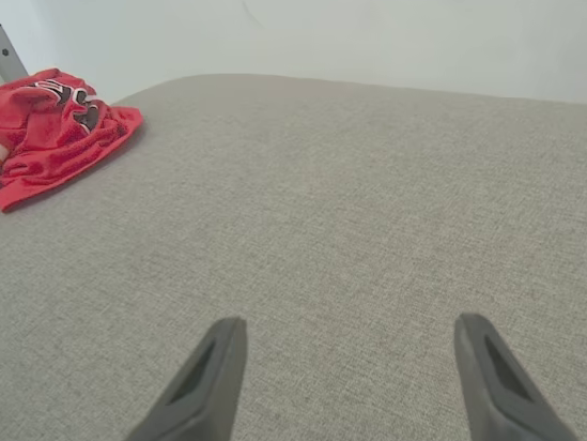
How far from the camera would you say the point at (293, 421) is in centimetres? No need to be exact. 19 cm
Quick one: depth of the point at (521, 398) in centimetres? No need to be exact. 8 cm
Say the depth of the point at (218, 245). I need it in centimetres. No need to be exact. 30 cm
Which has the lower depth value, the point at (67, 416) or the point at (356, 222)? the point at (67, 416)
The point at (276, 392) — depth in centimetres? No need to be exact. 20 cm
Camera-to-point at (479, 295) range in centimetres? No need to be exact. 21 cm
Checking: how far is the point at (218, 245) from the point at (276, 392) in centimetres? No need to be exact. 11 cm
